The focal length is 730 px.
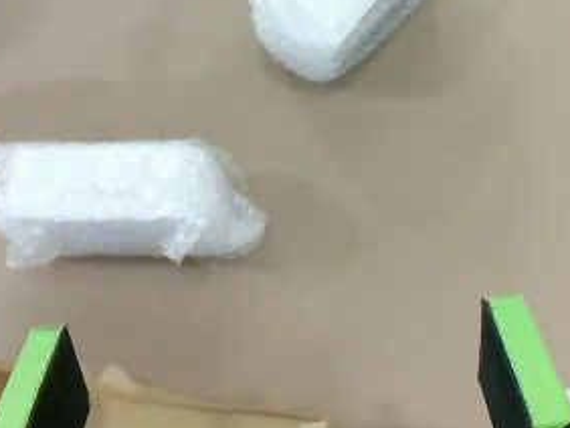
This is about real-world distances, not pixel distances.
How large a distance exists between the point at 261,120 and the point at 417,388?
0.705 ft

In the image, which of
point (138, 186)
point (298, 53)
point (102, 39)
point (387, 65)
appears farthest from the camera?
point (102, 39)

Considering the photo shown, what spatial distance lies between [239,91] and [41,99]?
15.8 cm

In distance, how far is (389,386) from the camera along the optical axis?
1.504 feet

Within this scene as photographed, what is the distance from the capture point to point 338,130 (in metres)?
0.510

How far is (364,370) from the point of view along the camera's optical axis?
0.463 metres

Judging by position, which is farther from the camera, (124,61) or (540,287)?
(124,61)

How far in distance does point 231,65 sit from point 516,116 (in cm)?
21.1

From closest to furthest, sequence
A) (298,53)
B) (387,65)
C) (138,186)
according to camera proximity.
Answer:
1. (138,186)
2. (298,53)
3. (387,65)

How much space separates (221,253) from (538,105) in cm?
24.4

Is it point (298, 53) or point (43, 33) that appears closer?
point (298, 53)

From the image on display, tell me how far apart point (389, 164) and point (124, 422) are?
0.820 feet

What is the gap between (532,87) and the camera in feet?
1.645

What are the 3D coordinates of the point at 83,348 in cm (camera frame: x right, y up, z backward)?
(-13.7, -9.5, -48.9)

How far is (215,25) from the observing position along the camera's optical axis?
1.790 ft

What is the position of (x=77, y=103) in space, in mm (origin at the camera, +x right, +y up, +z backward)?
(-158, 82, -541)

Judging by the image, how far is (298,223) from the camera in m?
0.496

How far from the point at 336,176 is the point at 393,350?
0.124m

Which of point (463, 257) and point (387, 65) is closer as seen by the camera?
point (463, 257)

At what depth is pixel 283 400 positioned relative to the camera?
46.3 cm

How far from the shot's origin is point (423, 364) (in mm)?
459

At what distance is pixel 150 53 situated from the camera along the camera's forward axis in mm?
546

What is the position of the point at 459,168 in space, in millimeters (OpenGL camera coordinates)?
(120, 30, -492)
